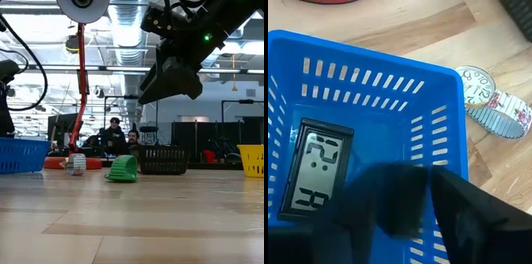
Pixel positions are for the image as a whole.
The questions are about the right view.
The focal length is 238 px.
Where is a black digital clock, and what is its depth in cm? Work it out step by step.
Location: (318, 172)
Endpoints: (307, 215), (329, 123)
Apparent span = √((329 - 307)² + (215 - 123)²) = 95 px
Real span ≈ 5.5 cm
Distance = focal length × real span / apparent span = 238 × 5.5 / 95 = 13.8 cm
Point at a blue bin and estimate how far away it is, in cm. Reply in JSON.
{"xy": [362, 88], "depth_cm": 15.2}
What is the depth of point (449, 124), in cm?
14.2
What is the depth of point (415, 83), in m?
0.148
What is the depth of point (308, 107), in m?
0.167
